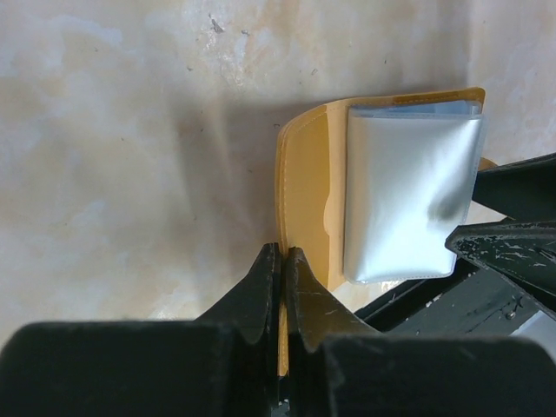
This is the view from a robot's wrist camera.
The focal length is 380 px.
The photo places the spot at pixel (240,89) at a depth of 5.9 inches.
The camera is separated from the spot at pixel (14,311) by 5.4 inches.
Along the camera's viewing axis, the spot at pixel (427,203) is 7.1 inches out.
The camera is separated from the spot at pixel (455,163) by 6.9 inches.
The 3D distance between the spot at pixel (240,89) and the spot at pixel (455,163) comes to 4.1 inches.
The spot at pixel (512,288) appears at a camera distance of 13.1 inches.
The depth at the spot at pixel (84,27) is 4.6 inches.
In camera coordinates, the spot at pixel (338,41) has a depth of 6.4 inches.
